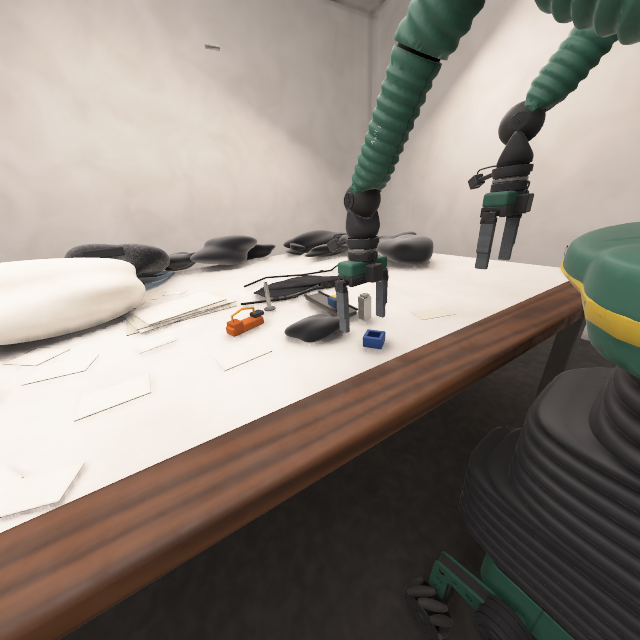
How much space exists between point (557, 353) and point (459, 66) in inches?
100.90

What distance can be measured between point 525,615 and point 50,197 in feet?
11.178

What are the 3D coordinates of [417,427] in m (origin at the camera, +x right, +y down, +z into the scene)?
(0.510, 0.562, 1.299)

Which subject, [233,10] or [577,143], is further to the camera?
[233,10]

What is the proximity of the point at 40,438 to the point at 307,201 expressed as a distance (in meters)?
3.114

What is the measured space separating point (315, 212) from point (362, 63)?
170.6cm

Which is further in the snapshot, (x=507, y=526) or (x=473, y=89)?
(x=473, y=89)

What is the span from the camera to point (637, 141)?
148.2 cm

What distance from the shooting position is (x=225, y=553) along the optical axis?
0.876 metres

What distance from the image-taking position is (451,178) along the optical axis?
2.470m

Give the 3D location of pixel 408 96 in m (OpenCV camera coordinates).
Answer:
(0.123, -0.312, 0.347)

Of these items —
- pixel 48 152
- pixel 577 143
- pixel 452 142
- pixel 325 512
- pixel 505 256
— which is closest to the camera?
pixel 505 256

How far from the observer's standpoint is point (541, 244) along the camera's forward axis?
1998mm

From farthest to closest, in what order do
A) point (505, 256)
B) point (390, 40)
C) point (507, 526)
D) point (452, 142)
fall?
point (390, 40), point (452, 142), point (505, 256), point (507, 526)

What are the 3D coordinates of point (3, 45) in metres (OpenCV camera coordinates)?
(-2.147, -1.862, 1.686)

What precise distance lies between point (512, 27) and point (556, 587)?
3.111m

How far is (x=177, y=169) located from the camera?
2345 mm

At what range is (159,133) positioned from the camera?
7.236ft

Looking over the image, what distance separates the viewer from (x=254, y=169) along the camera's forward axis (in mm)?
2661

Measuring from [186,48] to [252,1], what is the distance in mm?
769

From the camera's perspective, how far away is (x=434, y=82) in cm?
237.2

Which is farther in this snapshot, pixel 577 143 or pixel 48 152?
pixel 48 152

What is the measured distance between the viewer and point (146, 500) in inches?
11.42
